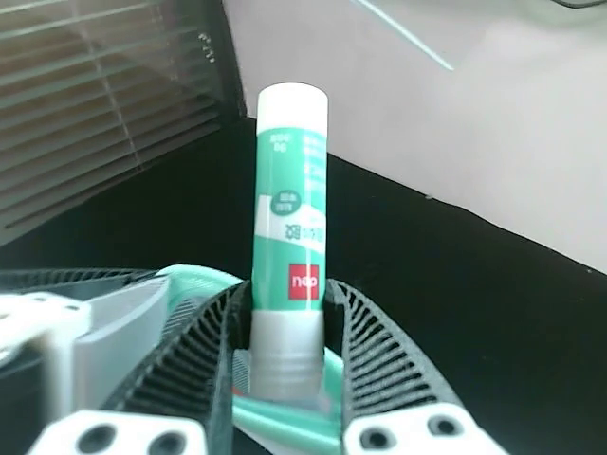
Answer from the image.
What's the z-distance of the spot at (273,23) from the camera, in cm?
53.7 cm
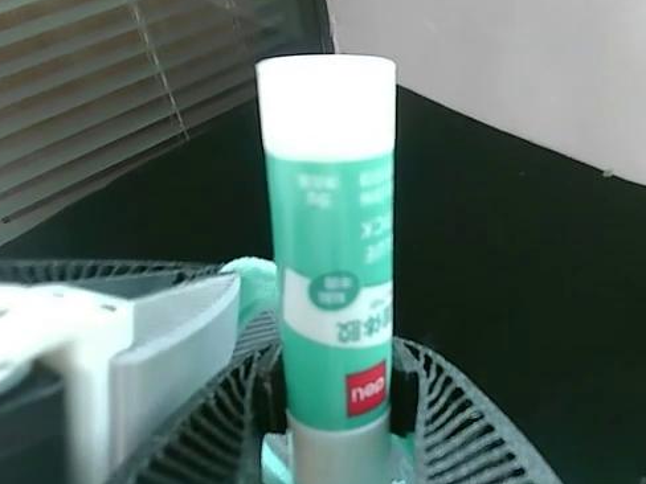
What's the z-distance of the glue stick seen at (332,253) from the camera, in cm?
10.5 cm
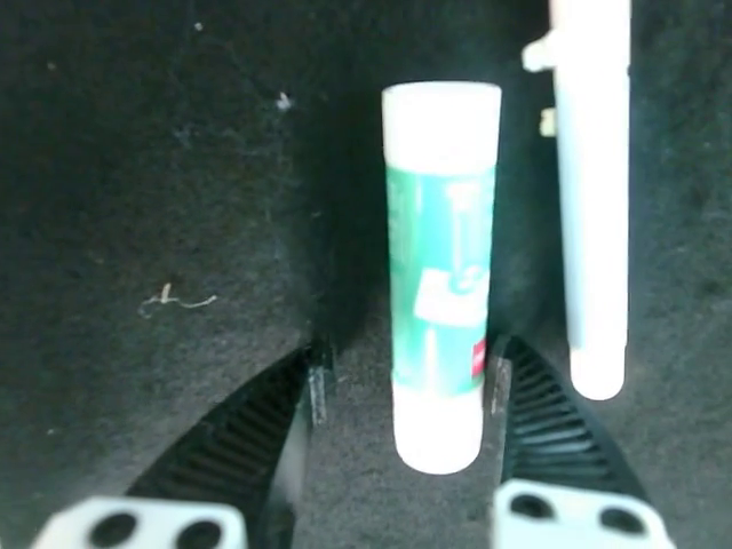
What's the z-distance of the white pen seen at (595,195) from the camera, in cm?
10.6 cm
